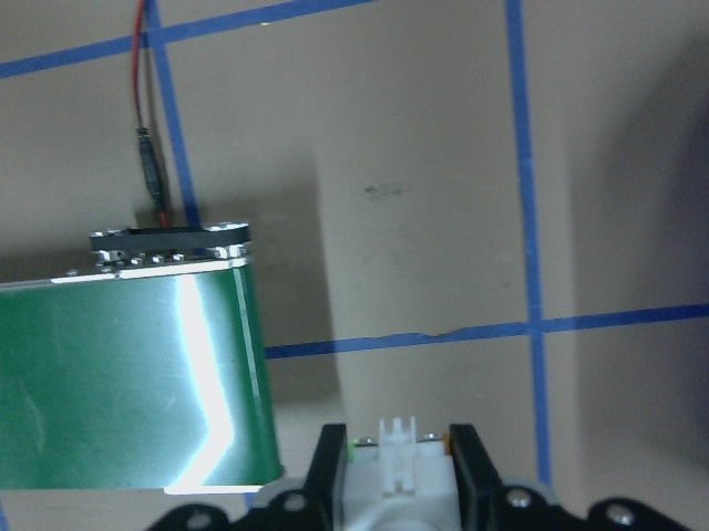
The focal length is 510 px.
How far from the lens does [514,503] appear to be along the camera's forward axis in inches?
4.35

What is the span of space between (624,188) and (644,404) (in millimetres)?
162

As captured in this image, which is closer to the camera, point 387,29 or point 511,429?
point 387,29

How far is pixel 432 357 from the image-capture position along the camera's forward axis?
15.27 inches

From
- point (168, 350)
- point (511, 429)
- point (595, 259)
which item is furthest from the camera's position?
point (511, 429)

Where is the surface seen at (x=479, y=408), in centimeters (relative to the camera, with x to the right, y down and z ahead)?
(9.2, 11.1, 39.4)

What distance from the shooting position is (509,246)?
36.2 centimetres

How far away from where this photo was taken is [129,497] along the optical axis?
450mm

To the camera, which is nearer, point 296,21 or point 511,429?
point 296,21

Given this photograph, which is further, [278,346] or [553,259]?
[278,346]

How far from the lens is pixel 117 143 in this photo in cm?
37.5

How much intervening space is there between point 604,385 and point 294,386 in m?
0.235

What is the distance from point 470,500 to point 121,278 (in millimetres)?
265

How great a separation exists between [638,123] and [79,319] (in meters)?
0.386

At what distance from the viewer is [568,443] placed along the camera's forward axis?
39.2cm

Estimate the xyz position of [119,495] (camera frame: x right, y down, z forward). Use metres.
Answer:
(-0.212, 0.204, 0.451)

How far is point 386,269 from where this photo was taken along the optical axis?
376 mm

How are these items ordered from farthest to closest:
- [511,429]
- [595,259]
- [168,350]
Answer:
1. [511,429]
2. [595,259]
3. [168,350]

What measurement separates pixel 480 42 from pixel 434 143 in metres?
0.069

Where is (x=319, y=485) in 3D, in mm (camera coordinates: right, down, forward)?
(-9, 53, 122)

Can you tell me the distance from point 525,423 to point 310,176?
247 mm

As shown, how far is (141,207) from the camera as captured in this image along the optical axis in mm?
385

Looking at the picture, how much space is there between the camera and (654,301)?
36.0 cm
